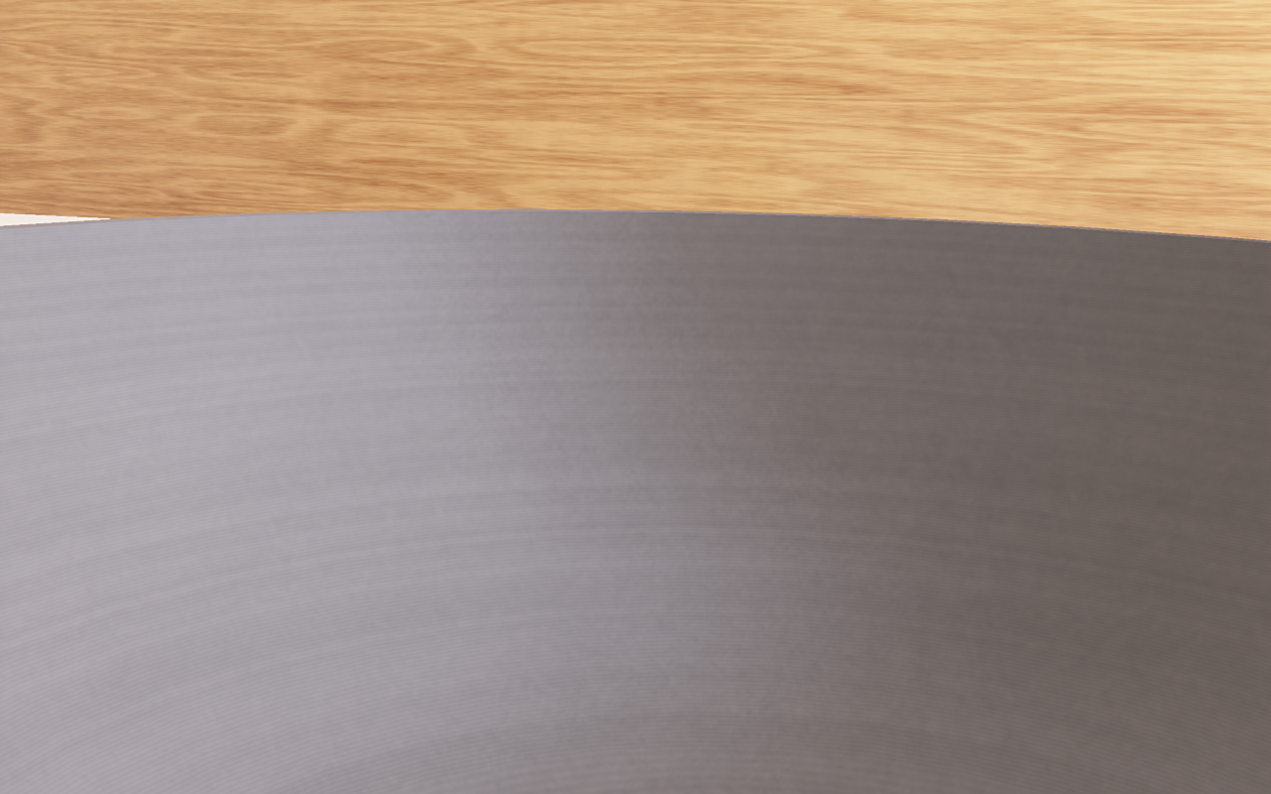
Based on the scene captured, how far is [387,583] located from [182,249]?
42mm

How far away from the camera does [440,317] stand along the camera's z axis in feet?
0.604

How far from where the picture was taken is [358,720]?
0.156 metres

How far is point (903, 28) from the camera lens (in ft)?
8.015

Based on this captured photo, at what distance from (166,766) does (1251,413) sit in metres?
0.115

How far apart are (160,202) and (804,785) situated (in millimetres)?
3068

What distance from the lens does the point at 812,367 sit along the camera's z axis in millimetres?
189

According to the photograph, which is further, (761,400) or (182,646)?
(761,400)

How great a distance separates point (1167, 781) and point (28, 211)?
10.868 ft

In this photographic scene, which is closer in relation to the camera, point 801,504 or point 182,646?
point 182,646

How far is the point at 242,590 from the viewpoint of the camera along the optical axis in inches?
6.30

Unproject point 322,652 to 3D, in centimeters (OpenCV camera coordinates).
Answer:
(-3.2, 2.6, 16.0)

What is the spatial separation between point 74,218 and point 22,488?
0.630m

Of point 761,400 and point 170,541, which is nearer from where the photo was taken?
point 170,541

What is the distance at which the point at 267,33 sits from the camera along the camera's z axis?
9.485 feet

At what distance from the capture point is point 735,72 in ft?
8.399

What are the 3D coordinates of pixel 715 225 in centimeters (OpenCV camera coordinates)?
(1.0, -2.1, 19.3)

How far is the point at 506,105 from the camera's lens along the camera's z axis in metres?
2.729

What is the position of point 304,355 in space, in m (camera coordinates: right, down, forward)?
(-0.037, -0.005, 0.176)

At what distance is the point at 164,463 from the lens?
0.162m

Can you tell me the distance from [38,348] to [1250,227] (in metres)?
2.356
